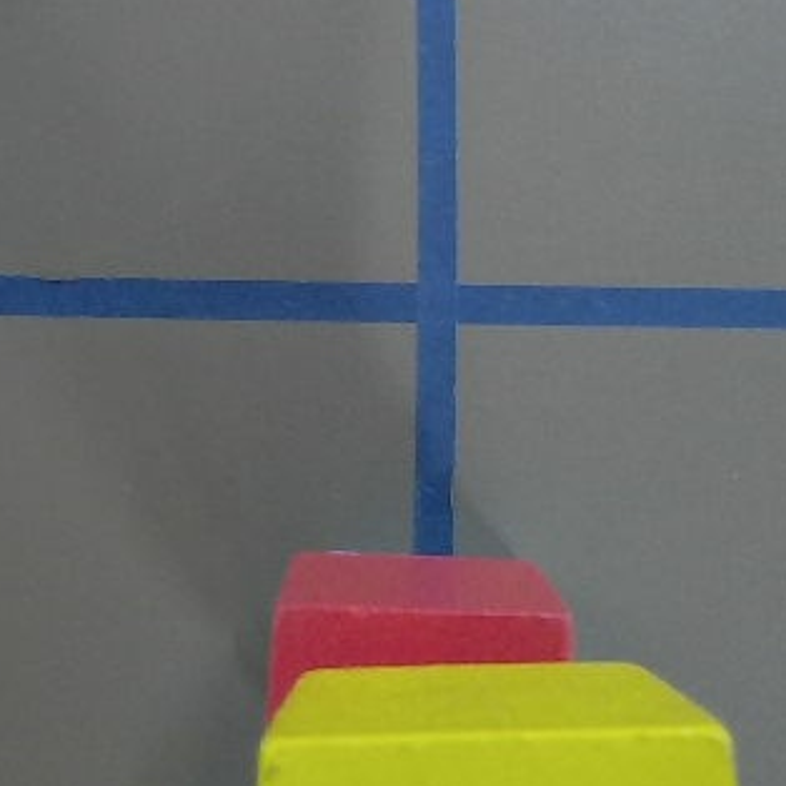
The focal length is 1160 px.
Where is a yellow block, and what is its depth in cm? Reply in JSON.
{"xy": [564, 752], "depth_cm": 15.0}
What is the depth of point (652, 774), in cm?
14.9
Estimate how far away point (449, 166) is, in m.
0.295
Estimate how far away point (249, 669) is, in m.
0.286
